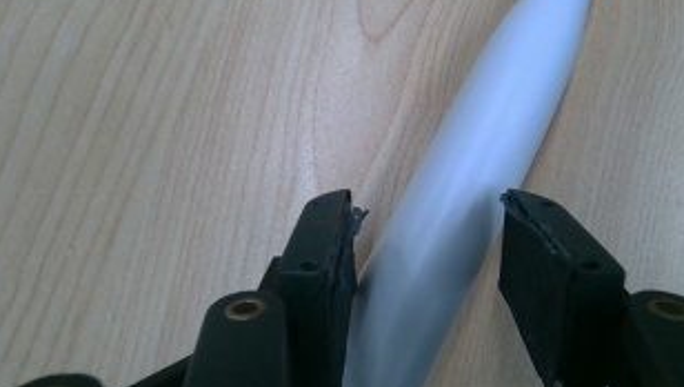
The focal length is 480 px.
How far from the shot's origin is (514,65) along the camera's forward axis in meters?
0.126

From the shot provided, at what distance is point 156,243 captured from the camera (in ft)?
0.438

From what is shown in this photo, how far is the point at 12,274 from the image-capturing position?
13.4 cm

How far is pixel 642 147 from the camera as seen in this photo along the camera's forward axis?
13.1 centimetres

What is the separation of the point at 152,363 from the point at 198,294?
20 mm

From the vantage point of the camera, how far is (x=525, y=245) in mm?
85

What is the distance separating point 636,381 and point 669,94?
4.14 inches

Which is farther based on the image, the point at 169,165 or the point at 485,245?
the point at 169,165

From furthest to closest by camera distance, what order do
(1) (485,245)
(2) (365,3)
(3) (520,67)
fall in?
(2) (365,3) → (3) (520,67) → (1) (485,245)

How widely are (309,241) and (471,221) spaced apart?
3.6cm

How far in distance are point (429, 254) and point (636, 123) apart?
0.082 meters

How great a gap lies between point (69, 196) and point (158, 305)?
0.040 metres

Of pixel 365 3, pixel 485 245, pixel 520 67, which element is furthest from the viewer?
pixel 365 3

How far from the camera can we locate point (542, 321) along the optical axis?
0.078 metres

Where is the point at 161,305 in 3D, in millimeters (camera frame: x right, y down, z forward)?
(-47, 29, 130)

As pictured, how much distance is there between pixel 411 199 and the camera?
118 mm

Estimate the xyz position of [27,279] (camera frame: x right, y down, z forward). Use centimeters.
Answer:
(-8.3, 2.3, 13.4)

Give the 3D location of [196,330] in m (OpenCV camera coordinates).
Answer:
(-0.038, 0.036, 0.128)

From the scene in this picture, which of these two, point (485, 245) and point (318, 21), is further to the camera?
point (318, 21)

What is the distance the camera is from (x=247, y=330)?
66 millimetres

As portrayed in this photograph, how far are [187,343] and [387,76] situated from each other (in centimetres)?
9.1

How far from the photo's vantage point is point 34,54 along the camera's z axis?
0.485ft
